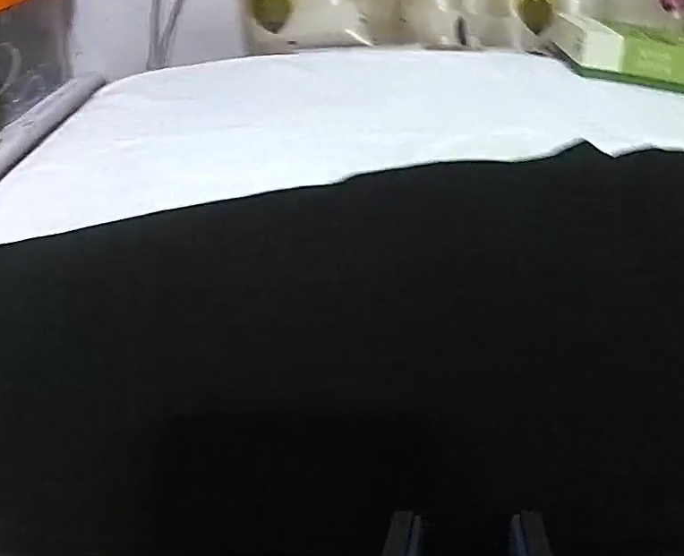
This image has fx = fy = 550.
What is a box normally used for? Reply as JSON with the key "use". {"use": "holding or packaging items"}
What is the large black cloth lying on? The white surface
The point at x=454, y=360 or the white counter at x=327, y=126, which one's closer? The point at x=454, y=360.
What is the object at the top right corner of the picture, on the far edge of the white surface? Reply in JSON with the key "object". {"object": "green and white box"}
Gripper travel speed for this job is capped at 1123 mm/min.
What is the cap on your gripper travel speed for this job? 1123 mm/min
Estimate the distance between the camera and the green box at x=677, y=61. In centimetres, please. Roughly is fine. Roughly 43 centimeters.
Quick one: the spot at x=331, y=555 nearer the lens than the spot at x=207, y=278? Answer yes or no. Yes.
